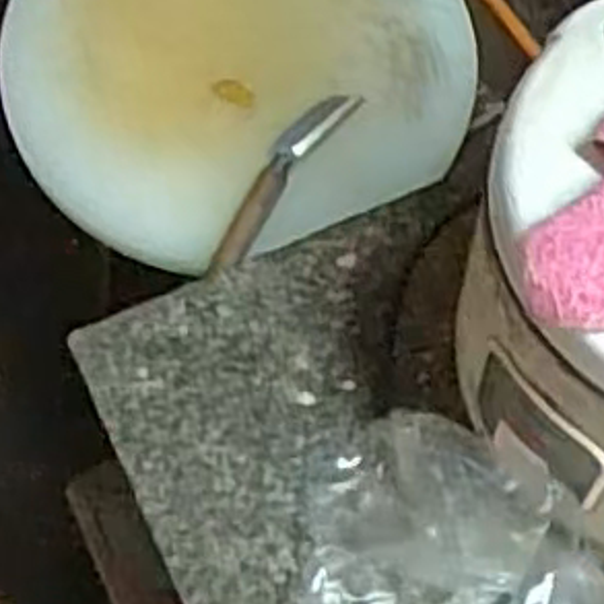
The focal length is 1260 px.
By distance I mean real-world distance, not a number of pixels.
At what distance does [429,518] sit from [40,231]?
1369mm

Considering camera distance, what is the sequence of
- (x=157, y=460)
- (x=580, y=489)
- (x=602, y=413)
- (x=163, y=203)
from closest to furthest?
(x=602, y=413)
(x=580, y=489)
(x=157, y=460)
(x=163, y=203)

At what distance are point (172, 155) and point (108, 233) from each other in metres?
0.077

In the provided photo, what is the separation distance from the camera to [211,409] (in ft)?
2.556

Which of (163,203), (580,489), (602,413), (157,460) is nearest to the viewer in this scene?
(602,413)

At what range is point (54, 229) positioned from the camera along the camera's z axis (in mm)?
1929

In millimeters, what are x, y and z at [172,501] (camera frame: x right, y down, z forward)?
(-76, 117, 747)

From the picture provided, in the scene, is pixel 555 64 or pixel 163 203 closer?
pixel 555 64

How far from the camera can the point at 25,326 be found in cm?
191.4

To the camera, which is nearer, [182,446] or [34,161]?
[182,446]

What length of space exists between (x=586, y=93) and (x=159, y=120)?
0.454 metres

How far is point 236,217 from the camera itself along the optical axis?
3.142 feet

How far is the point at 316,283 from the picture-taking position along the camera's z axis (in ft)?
2.670

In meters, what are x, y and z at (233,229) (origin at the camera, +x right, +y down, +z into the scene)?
(-0.052, -0.055, 0.958)

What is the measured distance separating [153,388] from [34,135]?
0.277 meters

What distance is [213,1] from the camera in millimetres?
1003

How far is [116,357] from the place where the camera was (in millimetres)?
790

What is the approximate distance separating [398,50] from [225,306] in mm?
305

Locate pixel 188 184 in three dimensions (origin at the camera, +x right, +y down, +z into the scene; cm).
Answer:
(-8.6, -9.0, 95.9)

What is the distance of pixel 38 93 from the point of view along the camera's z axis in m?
0.956

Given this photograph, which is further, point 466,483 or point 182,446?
point 182,446

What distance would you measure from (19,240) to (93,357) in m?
1.182

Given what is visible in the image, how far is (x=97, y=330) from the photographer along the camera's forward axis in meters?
0.799
